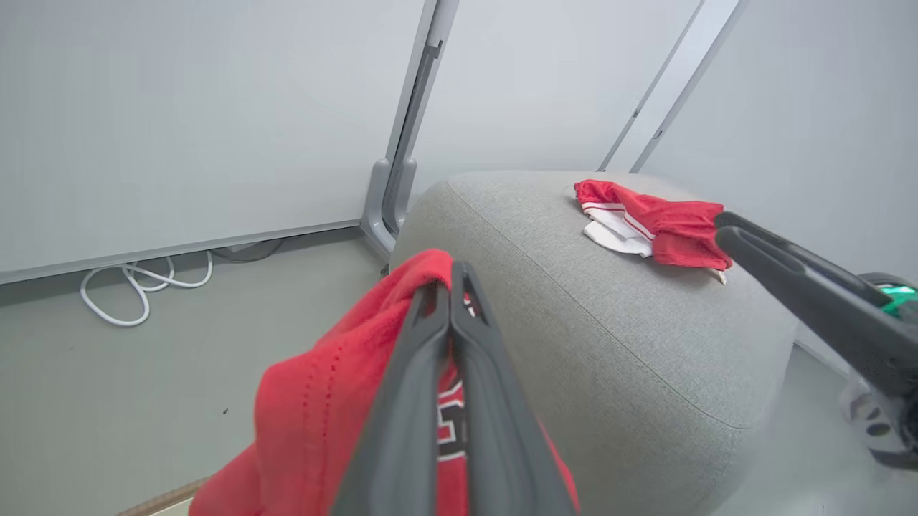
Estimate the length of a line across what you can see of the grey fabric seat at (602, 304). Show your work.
Real span ≈ 49.8 cm
Opposite edges: (500, 172), (738, 481)
Span in pixels = √((738 - 500)² + (481 - 172)²) = 390 px
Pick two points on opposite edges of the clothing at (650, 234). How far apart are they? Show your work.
Real span ≈ 8.3 cm
Opposite edges: (646, 256), (658, 197)
Span in pixels = √((658 - 646)² + (256 - 197)²) = 60 px
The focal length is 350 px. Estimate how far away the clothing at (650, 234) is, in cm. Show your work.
Depth = focal length · real span / span in pixels = 350 · 8.3 / 60 = 48.4 cm
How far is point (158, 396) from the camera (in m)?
0.47
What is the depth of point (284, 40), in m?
0.51
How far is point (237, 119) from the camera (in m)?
0.53
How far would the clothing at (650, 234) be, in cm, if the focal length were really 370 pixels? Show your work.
Depth = focal length · real span / span in pixels = 370 · 8.3 / 60 = 51.2 cm
